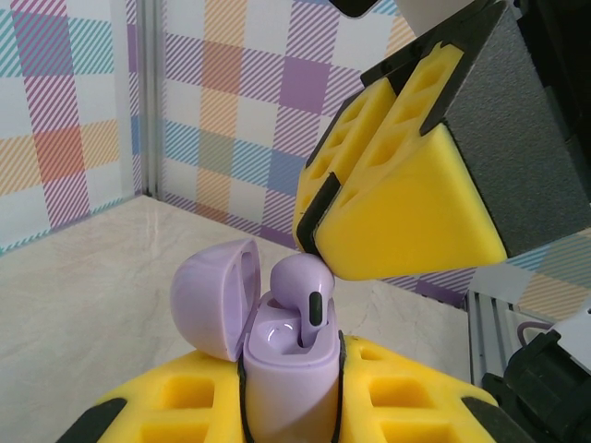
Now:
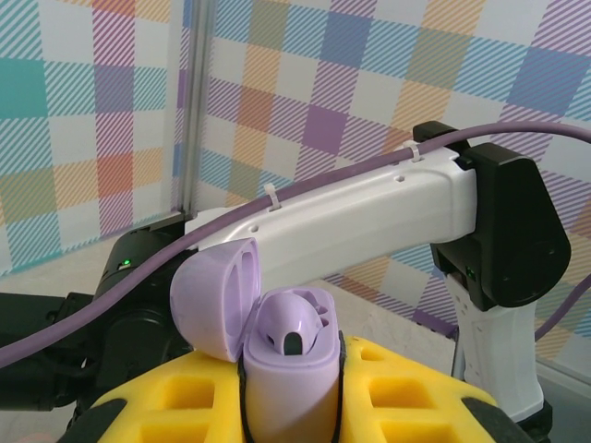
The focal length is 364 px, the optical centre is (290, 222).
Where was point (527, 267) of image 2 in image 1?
moved
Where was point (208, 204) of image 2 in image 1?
[177, 184]
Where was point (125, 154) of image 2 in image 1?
[70, 128]
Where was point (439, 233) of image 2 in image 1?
moved
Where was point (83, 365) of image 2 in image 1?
out of view
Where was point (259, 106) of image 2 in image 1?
[227, 63]
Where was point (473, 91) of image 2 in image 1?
hidden
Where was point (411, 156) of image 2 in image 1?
moved
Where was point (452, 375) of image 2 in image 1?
[471, 349]
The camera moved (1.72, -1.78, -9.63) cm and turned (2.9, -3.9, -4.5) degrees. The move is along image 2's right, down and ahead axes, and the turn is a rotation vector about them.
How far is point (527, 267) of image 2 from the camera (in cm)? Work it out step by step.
In image 1: it moved, so can't triangulate
Estimated depth ~ 23.9 cm
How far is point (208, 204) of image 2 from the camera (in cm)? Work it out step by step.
In image 1: (177, 184)
Lens distortion: small
Without the rotation = (177, 184) rotated by (-2.9, 3.9, 4.5) degrees = (207, 195)
Shift in y = 195 - 204 = -9 px, too small to triangulate
Estimated depth ~ 98.6 cm
